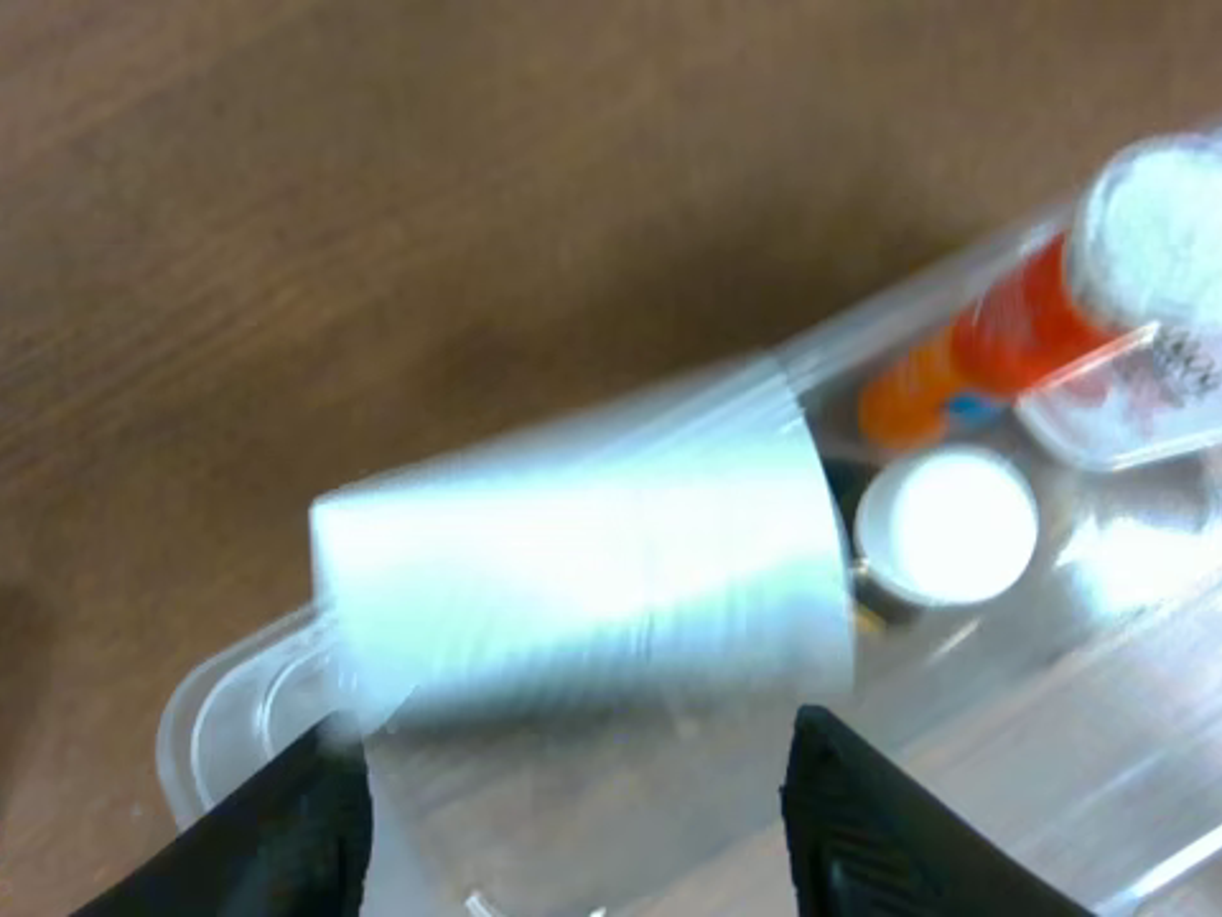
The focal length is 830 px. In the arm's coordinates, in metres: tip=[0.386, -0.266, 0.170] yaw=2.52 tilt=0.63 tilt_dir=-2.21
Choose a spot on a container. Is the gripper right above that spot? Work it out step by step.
Container: pixel (1169, 255)
Spot straight below the gripper: (575, 661)
Error right in the picture ≈ 0.102 m
Error up in the picture ≈ 0.077 m
Picture right, in the arm's axes = (cos(yaw), sin(yaw)) = (cos(2.52), sin(2.52)) = (-0.813, 0.582)
Picture up, in the arm's axes = (-sin(yaw), cos(yaw)) = (-0.582, -0.813)
Move = error right * picture right + error up * picture up = 0.102 * (-0.813, 0.582) + 0.077 * (-0.582, -0.813) = (-0.128, -0.003) m
Goal = tip + move = (0.386, -0.266) + (-0.128, -0.003) = (0.258, -0.269) m
Length of the move = sqrt((-0.128)^2 + (-0.003)^2) = 0.128 m
Lined up (within 0.02 m)? 0.128 >= 0.02, so no
